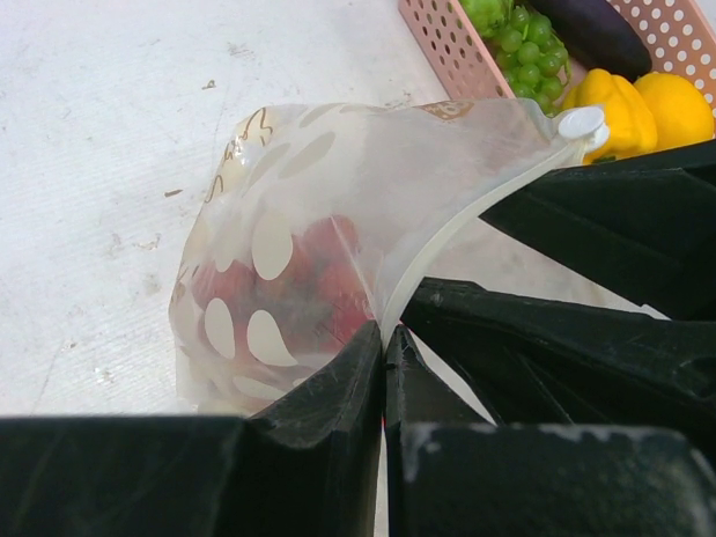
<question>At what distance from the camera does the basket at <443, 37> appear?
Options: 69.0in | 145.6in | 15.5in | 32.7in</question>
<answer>15.5in</answer>
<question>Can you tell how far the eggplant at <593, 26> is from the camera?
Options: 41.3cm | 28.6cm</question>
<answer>41.3cm</answer>
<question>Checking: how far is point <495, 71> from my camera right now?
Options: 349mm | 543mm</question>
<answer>349mm</answer>
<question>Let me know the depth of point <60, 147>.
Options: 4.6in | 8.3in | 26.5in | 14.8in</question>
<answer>14.8in</answer>
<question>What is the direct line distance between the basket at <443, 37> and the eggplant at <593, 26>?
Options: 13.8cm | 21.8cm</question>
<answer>13.8cm</answer>
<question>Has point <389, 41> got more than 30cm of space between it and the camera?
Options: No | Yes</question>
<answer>Yes</answer>
